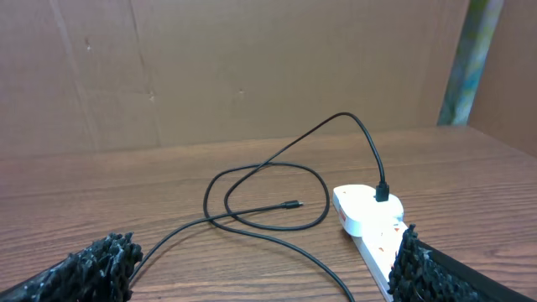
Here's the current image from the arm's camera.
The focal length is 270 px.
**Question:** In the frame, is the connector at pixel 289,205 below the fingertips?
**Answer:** No.

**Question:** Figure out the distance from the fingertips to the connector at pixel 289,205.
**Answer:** 0.310m.

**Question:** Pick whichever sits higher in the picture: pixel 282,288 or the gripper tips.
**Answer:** The gripper tips.

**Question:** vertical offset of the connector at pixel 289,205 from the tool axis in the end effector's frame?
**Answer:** 0.168m down.

